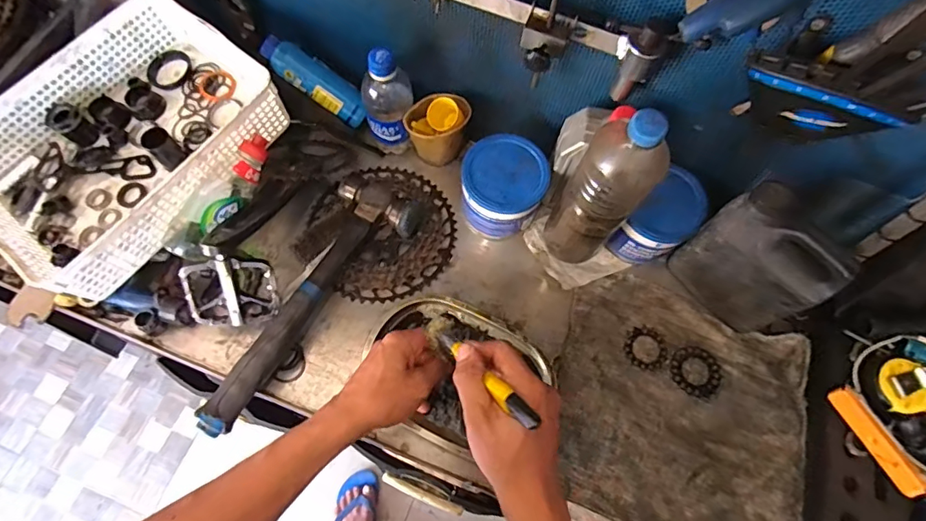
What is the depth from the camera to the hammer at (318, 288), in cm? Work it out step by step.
Edges: (418, 200), (202, 431)
Real size across the view ≈ 38.3 cm
Size in pixels = √((418 − 202)² + (431 − 200)²) = 316 px
Focal length ≈ 510 px
Distance = focal length × real size / size in pixels = 510 × 38.3 / 316 = 61.8 cm
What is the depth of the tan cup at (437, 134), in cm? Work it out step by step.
Edges: (437, 93), (437, 166)
Real size across the view ≈ 9.8 cm
Size in pixels = 166 − 93 = 73 px
Distance = focal length × real size / size in pixels = 510 × 9.8 / 73 = 68.5 cm
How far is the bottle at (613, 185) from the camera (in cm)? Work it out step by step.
Edges: (665, 115), (545, 249)
Real size across the view ≈ 19.3 cm
Size in pixels = √((665 − 545)² + (249 − 115)²) = 180 px
Distance = focal length × real size / size in pixels = 510 × 19.3 / 180 = 54.7 cm
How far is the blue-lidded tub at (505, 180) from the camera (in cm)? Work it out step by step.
Edges: (504, 133), (504, 238)
Real size across the view ≈ 13.4 cm
Size in pixels = 238 − 133 = 105 px
Distance = focal length × real size / size in pixels = 510 × 13.4 / 105 = 65.1 cm
